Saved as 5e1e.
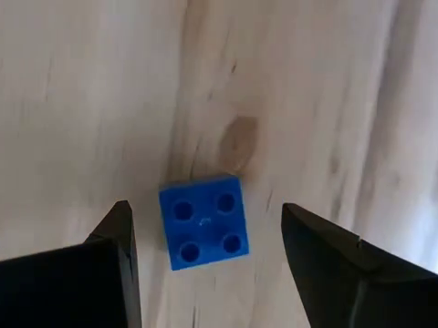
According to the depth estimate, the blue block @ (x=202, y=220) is 11.2 centimeters from the camera.
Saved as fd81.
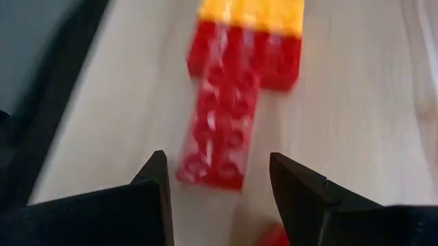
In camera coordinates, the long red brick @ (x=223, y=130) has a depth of 10.8 centimeters.
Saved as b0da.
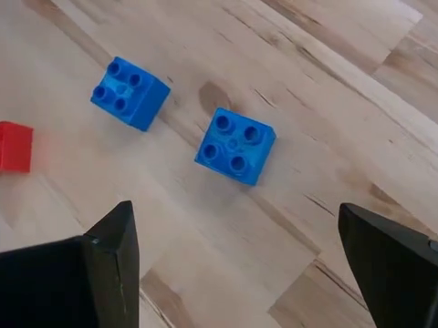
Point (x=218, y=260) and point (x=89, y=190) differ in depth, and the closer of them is point (x=218, y=260).
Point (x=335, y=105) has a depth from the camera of 15.9 centimeters.
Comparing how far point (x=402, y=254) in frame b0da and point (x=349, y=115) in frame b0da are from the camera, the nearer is point (x=402, y=254) in frame b0da.
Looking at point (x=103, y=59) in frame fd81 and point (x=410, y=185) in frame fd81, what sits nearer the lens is point (x=410, y=185) in frame fd81.
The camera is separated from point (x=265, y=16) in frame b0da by 17.8 centimeters.
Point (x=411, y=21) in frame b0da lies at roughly 15.3 centimeters from the camera.
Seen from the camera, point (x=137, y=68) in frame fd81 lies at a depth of 14.3 centimeters.
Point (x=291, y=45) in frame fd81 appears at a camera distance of 12.9 centimeters.
